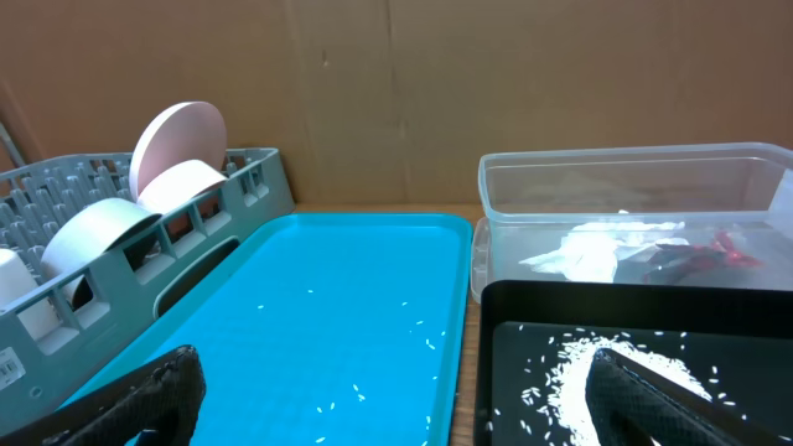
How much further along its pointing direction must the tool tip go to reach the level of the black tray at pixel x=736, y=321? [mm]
188mm
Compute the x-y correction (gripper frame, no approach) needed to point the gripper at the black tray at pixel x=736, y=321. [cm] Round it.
Right 27cm, down 13cm
